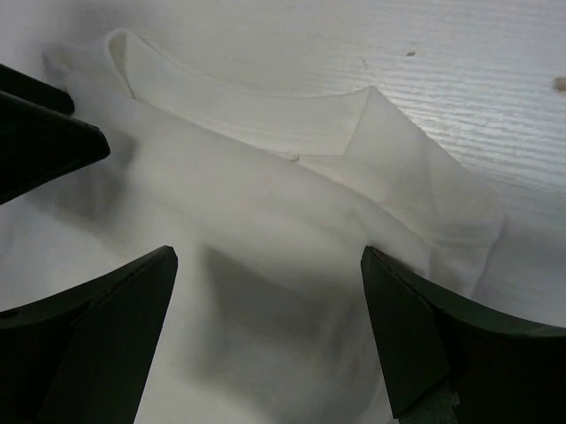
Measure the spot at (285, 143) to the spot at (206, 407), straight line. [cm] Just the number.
15.8

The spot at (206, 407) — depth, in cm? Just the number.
20.1

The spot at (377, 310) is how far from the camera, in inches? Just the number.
5.0

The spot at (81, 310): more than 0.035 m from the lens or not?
yes

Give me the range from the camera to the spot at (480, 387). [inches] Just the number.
2.5

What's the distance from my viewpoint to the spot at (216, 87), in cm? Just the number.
18.6

